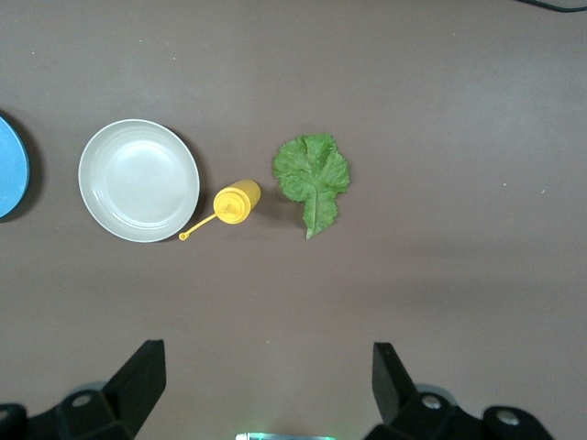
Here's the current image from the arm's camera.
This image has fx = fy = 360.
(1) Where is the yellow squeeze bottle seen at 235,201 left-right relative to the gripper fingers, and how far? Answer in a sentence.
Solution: For the fingers to line up with the yellow squeeze bottle seen at 235,201, the hand should shift 6.1 centimeters to the left.
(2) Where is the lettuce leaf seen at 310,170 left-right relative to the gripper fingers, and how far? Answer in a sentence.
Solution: For the fingers to line up with the lettuce leaf seen at 310,170, the hand should shift 3.8 centimeters to the right.
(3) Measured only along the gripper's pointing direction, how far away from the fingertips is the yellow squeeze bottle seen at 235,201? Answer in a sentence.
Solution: Ignoring sideways offset, the yellow squeeze bottle seen at 235,201 is ahead of the fingertips along the gripper's pointing direction by 28.3 centimeters.
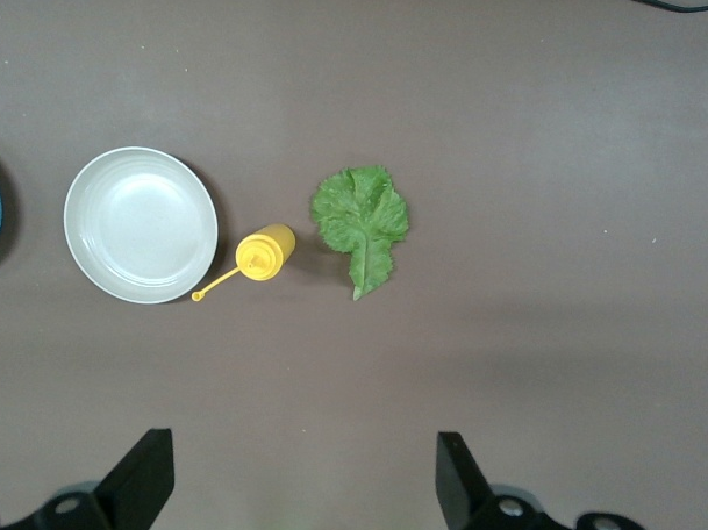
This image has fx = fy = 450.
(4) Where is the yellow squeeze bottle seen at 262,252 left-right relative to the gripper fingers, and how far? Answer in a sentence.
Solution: For the fingers to line up with the yellow squeeze bottle seen at 262,252, the hand should shift 6.1 centimeters to the left.
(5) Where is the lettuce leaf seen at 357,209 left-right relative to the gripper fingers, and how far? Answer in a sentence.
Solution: For the fingers to line up with the lettuce leaf seen at 357,209, the hand should shift 3.8 centimeters to the right.
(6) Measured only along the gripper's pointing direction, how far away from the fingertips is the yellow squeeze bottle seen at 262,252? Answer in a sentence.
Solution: Ignoring sideways offset, the yellow squeeze bottle seen at 262,252 is ahead of the fingertips along the gripper's pointing direction by 28.1 centimeters.
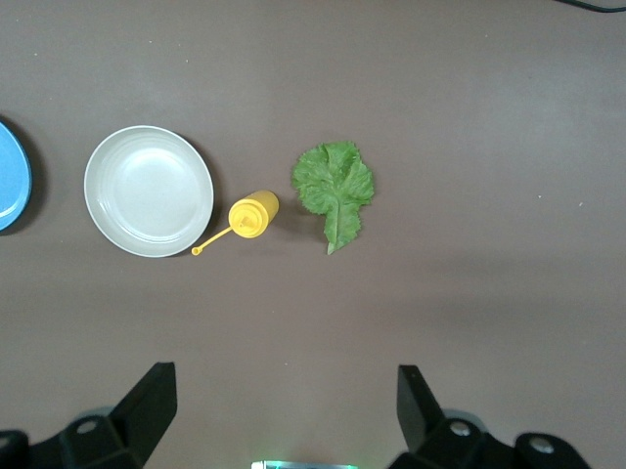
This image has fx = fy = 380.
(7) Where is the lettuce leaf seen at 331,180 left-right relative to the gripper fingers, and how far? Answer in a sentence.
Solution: For the fingers to line up with the lettuce leaf seen at 331,180, the hand should shift 3.8 centimeters to the right.
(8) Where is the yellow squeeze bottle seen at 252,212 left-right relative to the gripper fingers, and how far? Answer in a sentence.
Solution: For the fingers to line up with the yellow squeeze bottle seen at 252,212, the hand should shift 5.9 centimeters to the left.
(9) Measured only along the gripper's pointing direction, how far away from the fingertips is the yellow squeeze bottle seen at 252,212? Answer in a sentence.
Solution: Ignoring sideways offset, the yellow squeeze bottle seen at 252,212 is ahead of the fingertips along the gripper's pointing direction by 28.1 centimeters.
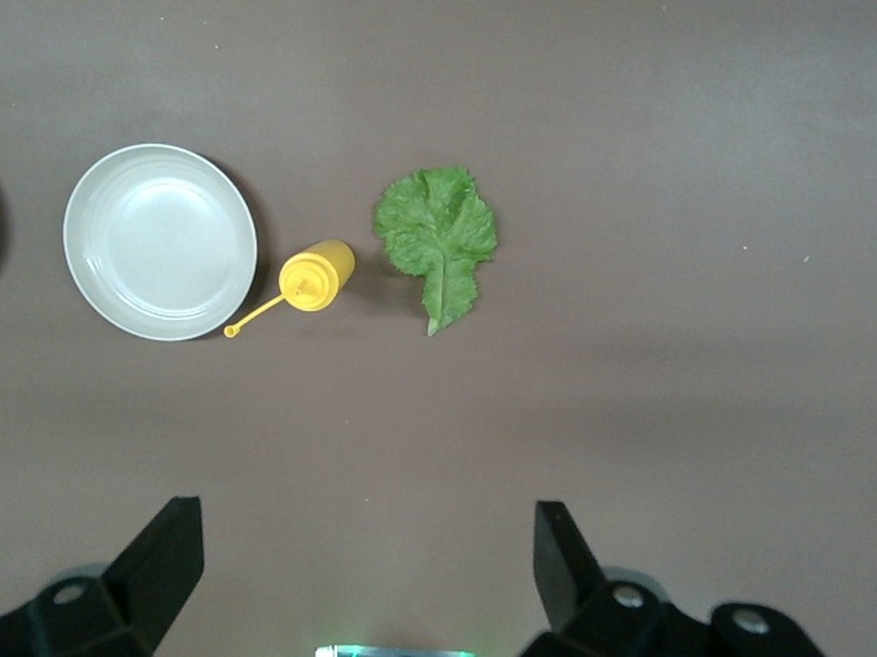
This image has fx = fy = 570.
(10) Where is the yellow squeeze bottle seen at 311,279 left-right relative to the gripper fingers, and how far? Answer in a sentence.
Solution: For the fingers to line up with the yellow squeeze bottle seen at 311,279, the hand should shift 6.4 centimeters to the left.
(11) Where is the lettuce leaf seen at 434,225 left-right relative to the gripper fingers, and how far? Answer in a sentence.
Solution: For the fingers to line up with the lettuce leaf seen at 434,225, the hand should shift 3.8 centimeters to the right.
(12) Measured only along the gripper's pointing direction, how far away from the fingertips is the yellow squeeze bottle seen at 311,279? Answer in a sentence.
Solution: Ignoring sideways offset, the yellow squeeze bottle seen at 311,279 is ahead of the fingertips along the gripper's pointing direction by 28.4 centimeters.
